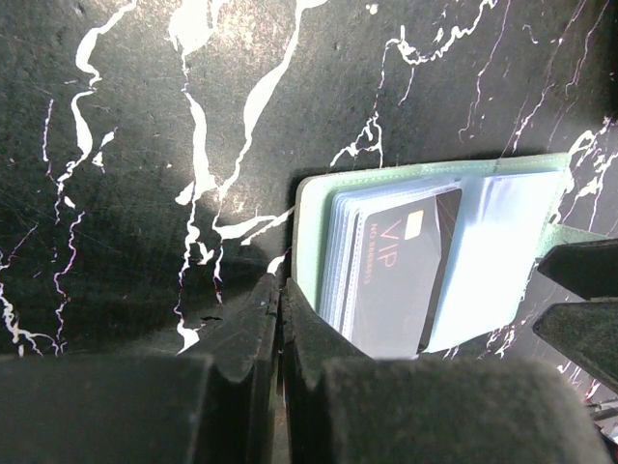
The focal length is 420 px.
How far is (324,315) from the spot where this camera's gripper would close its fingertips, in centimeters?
2.4

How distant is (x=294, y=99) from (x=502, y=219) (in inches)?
5.05

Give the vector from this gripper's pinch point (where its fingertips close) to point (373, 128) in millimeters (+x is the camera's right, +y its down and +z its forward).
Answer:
(34, -57, 4)

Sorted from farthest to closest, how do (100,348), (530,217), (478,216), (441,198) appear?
(530,217), (478,216), (441,198), (100,348)

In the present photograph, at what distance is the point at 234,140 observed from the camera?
12.6cm

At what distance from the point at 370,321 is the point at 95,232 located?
11.1 centimetres

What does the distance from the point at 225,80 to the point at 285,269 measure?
0.071 m

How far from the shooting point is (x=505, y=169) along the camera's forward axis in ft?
0.653

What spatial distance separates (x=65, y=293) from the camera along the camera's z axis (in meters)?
0.117

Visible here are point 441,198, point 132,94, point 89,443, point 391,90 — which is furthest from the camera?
point 441,198

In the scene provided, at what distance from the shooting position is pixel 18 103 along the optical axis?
0.309 feet

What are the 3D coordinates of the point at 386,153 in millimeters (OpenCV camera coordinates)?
(29, -30, 161)

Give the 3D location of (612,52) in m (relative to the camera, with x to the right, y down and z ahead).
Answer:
(0.149, -0.088, 0.213)

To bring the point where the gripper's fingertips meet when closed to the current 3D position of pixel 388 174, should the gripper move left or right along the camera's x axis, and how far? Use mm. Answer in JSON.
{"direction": "right", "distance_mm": 41}

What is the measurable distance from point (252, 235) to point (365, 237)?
4.1cm

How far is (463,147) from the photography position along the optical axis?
18.2cm

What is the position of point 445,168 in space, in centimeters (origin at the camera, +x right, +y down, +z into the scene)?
(5.7, -2.6, 17.8)

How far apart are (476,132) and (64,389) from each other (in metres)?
0.186

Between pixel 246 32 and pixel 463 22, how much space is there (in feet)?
0.283

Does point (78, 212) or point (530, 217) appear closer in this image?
point (78, 212)

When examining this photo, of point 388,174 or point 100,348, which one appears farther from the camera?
point 388,174

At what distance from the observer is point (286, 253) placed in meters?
0.154

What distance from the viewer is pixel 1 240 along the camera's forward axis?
4.04 inches

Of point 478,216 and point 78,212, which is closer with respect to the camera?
point 78,212

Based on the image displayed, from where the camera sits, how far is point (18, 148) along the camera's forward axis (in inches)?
3.83

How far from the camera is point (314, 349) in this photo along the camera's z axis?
8.3 cm

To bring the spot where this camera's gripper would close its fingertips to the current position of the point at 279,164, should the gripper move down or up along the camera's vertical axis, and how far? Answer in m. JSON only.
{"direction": "up", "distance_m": 0.041}
